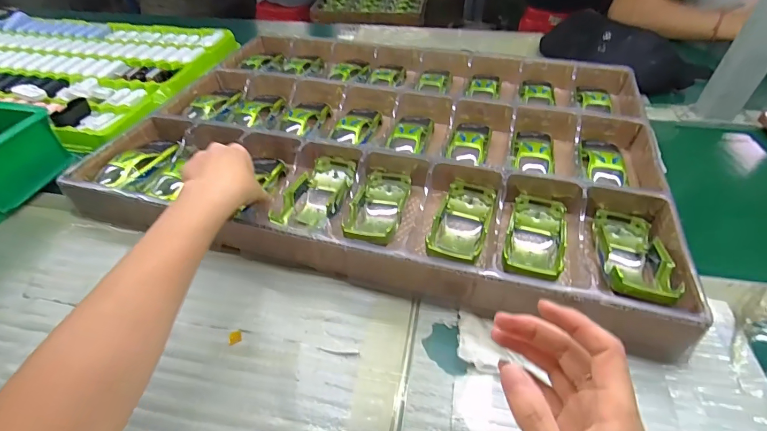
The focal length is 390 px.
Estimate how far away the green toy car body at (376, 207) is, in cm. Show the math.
Endpoints: (387, 171), (363, 240)
True size ≈ 7.9 cm
Size in pixels = √((387 − 363)² + (240 − 171)²) = 73 px
Depth = focal length × true size ÷ size in pixels = 390 × 7.9 ÷ 73 = 42.2 cm
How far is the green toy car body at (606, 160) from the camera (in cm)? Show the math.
Endpoints: (582, 163), (625, 163)
True size ≈ 5.1 cm
Size in pixels = 625 − 582 = 43 px
Depth = focal length × true size ÷ size in pixels = 390 × 5.1 ÷ 43 = 46.3 cm
